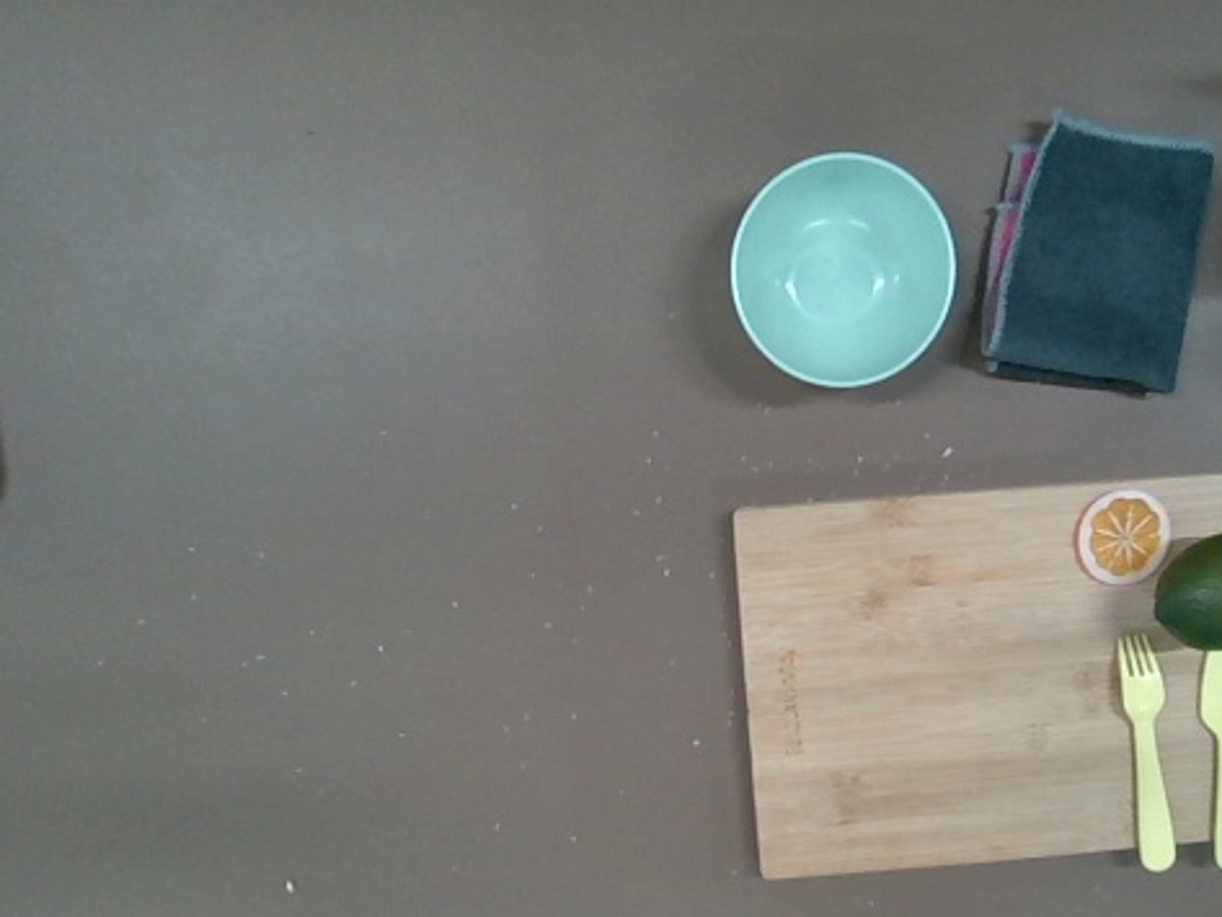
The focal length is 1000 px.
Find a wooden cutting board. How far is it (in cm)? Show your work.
Location: (949, 680)
Endpoints: (1002, 489), (1029, 857)
Span in the image = √((1029 - 1002)² + (857 - 489)²) = 369 px
Physical span ≈ 23.8 cm
Distance from the camera = focal length · physical span / span in the image = 1000 · 23.8 / 369 = 64.5 cm
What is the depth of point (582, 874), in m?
0.653
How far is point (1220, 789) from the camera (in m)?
0.633
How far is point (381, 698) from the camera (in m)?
0.626
